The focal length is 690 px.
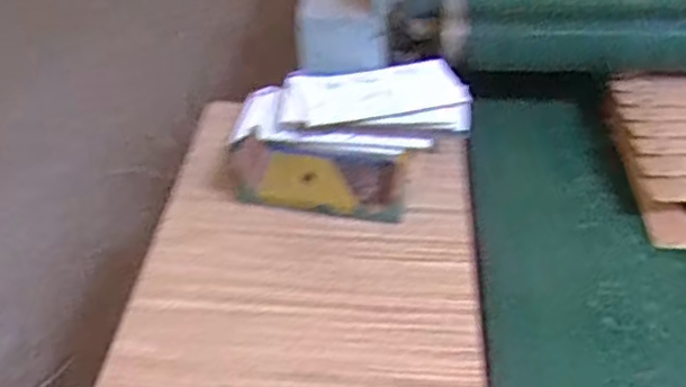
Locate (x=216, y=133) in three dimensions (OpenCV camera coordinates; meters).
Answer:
(-0.196, -0.093, 1.066)

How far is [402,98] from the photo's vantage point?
1037 mm

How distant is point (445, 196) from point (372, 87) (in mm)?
209

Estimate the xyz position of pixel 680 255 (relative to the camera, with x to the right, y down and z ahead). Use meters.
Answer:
(0.458, 0.085, 0.933)

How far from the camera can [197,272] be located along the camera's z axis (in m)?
0.879

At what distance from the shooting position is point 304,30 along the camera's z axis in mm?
1094

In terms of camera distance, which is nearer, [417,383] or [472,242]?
[417,383]

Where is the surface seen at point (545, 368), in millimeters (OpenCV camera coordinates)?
(241, 207, 816)

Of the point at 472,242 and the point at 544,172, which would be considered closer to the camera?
the point at 472,242

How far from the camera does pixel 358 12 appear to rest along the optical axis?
1075mm

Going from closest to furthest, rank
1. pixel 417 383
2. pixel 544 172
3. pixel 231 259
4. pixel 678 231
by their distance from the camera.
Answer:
pixel 417 383
pixel 231 259
pixel 678 231
pixel 544 172

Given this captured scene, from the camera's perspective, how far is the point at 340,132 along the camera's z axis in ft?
3.287

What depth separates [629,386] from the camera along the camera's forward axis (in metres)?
0.782

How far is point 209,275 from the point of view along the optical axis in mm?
875

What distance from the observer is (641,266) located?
0.926 m

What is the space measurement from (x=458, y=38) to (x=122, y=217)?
127.1 centimetres

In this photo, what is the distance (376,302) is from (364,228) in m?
0.130

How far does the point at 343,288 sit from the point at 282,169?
231 millimetres

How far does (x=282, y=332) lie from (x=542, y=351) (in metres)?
0.316

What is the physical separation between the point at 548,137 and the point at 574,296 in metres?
0.317

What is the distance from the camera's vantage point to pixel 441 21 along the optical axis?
114.3 centimetres

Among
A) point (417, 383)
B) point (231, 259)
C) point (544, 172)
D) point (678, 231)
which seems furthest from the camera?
point (544, 172)

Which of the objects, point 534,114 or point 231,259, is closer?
point 231,259
